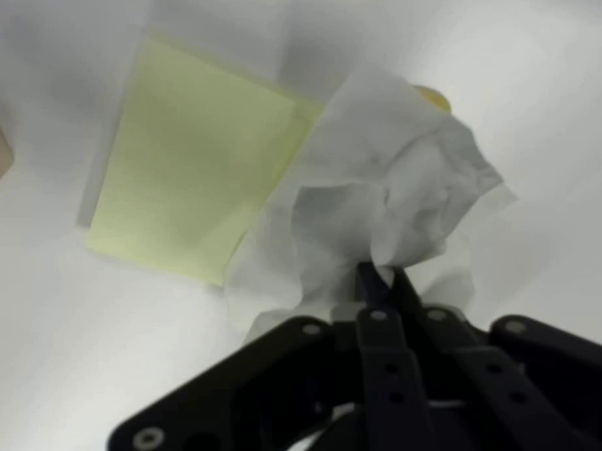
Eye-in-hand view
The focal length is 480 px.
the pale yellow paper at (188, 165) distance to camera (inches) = 6
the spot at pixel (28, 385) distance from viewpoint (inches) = 9
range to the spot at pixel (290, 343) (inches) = 4
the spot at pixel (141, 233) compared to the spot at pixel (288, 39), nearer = spot at pixel (288, 39)
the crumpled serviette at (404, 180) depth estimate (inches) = 6
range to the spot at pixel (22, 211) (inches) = 7
